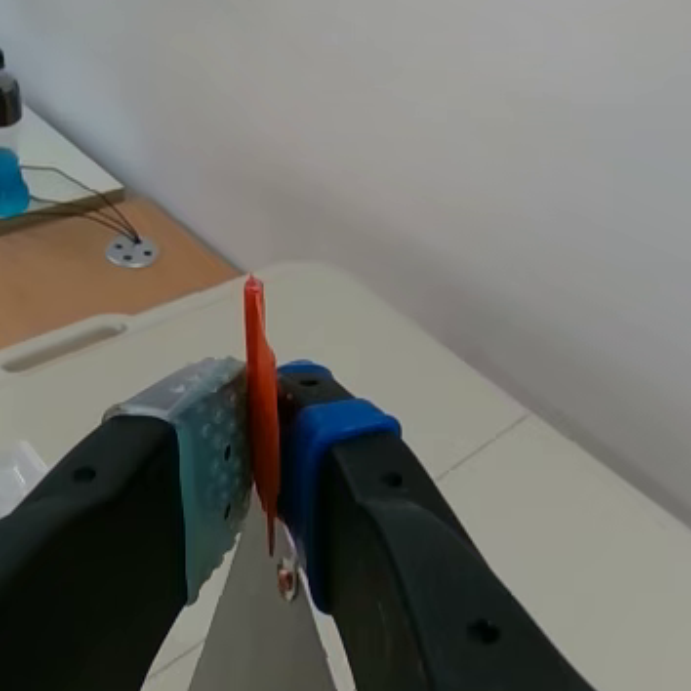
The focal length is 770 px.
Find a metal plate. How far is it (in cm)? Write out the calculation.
Pixel: (131, 254)
Endpoints: (108, 249), (159, 254)
Size in the image = √((159 - 108)² + (254 - 249)²) = 51 px
Real size ≈ 7.0 cm
Depth = focal length × real size / size in the image = 770 × 7.0 / 51 = 105.7 cm
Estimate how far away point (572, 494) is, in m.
0.57
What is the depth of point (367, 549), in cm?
8.3
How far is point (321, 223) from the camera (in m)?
0.91
